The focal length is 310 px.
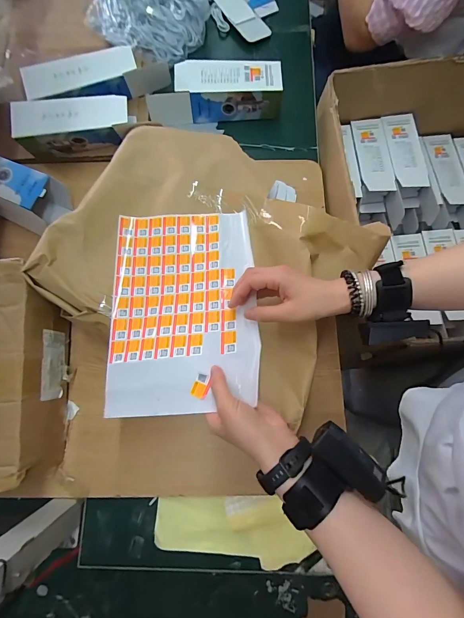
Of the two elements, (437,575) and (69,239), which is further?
(69,239)

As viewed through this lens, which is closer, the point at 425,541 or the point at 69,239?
the point at 425,541

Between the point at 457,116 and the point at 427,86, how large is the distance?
13.8 cm

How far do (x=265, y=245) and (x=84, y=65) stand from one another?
19.43 inches

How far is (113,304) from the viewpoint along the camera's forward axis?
44.9 centimetres

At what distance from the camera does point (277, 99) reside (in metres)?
0.610

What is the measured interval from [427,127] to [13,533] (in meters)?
1.083

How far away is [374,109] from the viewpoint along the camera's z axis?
687 millimetres

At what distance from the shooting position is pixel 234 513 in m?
0.502

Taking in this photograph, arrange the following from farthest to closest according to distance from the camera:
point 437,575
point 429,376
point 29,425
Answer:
1. point 429,376
2. point 29,425
3. point 437,575

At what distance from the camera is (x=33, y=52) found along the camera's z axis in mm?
669

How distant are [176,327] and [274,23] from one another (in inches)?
29.90

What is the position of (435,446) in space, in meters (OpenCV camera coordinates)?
(0.220, 0.149, 0.350)

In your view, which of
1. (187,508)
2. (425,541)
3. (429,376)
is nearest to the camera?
(425,541)

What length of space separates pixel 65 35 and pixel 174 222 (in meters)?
0.587

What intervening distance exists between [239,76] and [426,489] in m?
0.713

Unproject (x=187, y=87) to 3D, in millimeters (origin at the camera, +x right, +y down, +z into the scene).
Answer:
(-85, -425, 586)

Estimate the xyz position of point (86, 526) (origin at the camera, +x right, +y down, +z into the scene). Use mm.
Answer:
(-229, 339, 500)

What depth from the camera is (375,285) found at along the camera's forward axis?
1.147ft

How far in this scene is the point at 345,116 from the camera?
0.704m

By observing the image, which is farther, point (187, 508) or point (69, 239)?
point (187, 508)

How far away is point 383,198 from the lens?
0.702 m

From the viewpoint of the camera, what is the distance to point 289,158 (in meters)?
0.644
